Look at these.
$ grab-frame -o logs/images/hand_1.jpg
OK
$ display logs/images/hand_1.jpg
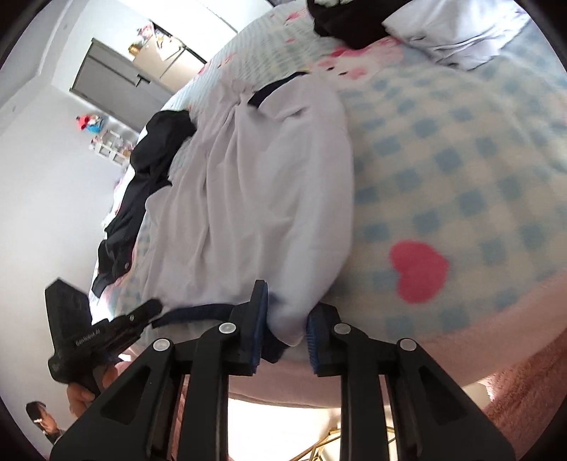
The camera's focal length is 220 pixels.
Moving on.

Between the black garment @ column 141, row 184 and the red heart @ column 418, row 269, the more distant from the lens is the black garment.
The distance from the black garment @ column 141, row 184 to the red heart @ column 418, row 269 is 24.6 inches.
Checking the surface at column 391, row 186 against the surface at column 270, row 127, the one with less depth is the surface at column 391, row 186.
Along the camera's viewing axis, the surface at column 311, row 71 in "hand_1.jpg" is 9.8 inches out.
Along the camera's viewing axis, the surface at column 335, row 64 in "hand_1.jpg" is 9.1 inches out.
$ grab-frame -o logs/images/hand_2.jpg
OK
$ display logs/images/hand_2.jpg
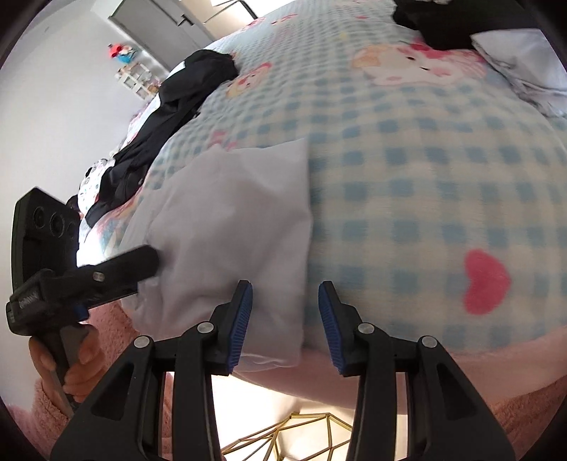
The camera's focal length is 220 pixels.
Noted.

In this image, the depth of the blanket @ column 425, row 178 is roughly 4.3 inches.
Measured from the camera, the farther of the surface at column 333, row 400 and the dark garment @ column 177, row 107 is the dark garment @ column 177, row 107.
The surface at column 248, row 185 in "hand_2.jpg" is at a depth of 5.3 inches.
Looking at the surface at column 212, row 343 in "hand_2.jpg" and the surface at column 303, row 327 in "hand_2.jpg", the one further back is the surface at column 303, row 327 in "hand_2.jpg".
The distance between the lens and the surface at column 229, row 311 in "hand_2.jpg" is 3.4 inches.
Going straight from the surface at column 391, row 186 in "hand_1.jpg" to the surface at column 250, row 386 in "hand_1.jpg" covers 7.1 inches.
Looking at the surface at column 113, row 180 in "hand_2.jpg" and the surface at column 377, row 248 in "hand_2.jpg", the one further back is the surface at column 113, row 180 in "hand_2.jpg".
